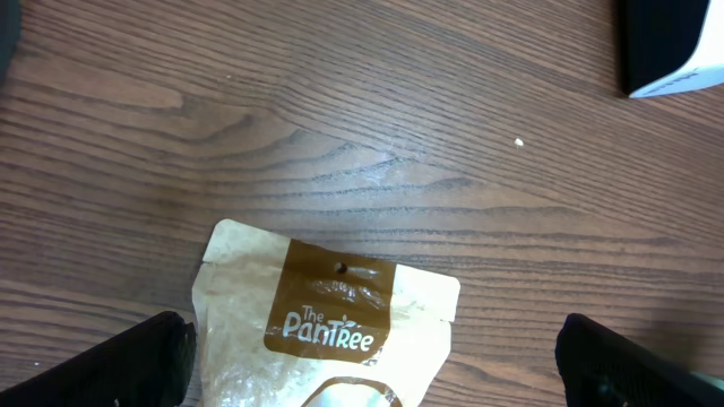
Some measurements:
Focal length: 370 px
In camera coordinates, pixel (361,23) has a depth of 23.0cm.
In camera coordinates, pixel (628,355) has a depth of 7.1cm.
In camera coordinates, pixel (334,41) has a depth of 22.7cm.
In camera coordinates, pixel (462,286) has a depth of 25.4cm.
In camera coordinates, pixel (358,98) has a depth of 23.2cm.
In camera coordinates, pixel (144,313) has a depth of 21.1cm.
